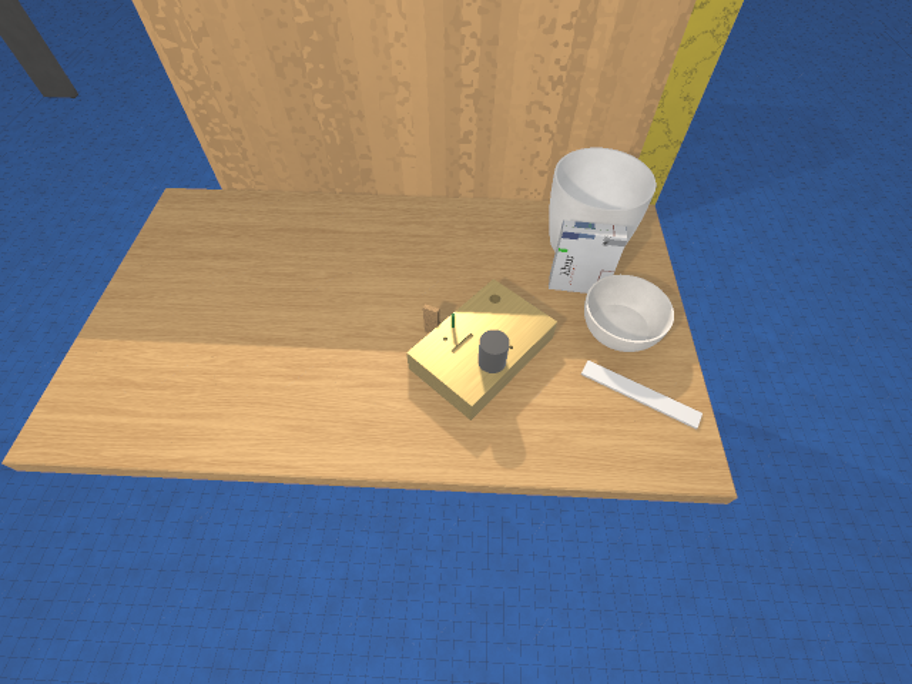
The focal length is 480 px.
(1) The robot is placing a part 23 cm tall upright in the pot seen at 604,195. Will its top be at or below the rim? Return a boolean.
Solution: false
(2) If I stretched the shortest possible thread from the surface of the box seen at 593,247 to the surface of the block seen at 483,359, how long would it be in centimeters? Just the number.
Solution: 7
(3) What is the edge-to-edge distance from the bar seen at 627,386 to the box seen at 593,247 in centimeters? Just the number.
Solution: 12
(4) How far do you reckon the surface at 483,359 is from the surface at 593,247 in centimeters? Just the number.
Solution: 23
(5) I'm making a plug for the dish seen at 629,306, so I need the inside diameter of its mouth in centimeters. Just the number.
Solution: 11
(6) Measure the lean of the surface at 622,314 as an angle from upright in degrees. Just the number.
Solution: 89
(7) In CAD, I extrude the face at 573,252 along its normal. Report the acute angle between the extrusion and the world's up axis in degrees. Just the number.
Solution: 90
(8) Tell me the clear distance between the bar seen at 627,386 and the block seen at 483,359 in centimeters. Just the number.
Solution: 6
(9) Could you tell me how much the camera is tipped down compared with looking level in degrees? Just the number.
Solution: 56
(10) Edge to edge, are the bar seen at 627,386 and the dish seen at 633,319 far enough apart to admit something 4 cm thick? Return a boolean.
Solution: false
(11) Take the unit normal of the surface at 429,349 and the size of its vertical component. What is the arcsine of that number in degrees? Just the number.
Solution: 90
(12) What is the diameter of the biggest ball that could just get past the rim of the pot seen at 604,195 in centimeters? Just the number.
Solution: 14
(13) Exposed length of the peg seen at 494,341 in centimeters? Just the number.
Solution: 4
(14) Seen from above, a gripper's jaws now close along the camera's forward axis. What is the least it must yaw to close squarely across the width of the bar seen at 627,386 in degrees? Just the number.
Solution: 31
